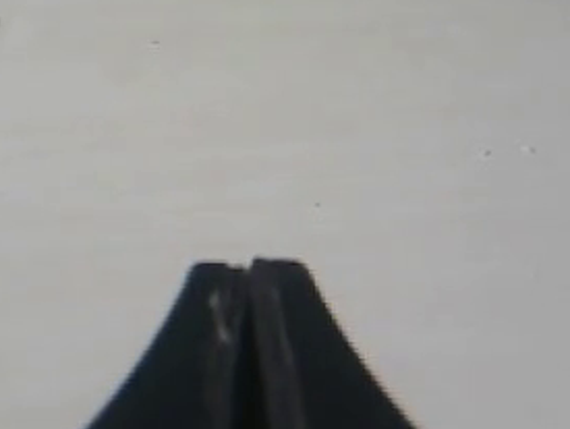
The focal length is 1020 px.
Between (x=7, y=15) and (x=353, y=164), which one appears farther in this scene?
(x=7, y=15)

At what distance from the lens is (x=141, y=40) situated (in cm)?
49.7

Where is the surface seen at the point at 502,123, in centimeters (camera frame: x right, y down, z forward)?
(9.7, -4.1, 45.7)

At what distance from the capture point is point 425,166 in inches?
17.07

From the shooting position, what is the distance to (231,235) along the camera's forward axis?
39.8 cm

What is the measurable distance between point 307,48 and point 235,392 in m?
0.416

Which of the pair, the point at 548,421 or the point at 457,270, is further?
the point at 457,270

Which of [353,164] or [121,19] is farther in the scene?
[121,19]

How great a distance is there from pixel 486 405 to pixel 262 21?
241 millimetres

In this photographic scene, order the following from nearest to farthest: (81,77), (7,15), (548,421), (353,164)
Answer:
1. (548,421)
2. (353,164)
3. (81,77)
4. (7,15)

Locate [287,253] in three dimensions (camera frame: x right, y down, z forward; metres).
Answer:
(0.001, 0.015, 0.392)

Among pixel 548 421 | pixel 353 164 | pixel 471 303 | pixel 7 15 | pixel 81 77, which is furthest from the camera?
pixel 7 15

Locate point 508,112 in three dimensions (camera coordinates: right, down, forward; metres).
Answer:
(0.101, -0.046, 0.463)

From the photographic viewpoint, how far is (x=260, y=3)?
526 millimetres

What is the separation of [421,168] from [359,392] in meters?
0.348

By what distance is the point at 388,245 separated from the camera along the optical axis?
1.306 ft

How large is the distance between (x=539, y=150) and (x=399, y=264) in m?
0.097

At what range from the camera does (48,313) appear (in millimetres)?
368

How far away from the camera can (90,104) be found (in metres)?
0.458

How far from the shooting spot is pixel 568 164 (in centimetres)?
43.8

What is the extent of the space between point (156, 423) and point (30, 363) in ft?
0.918

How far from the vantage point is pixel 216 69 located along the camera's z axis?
1.576 ft
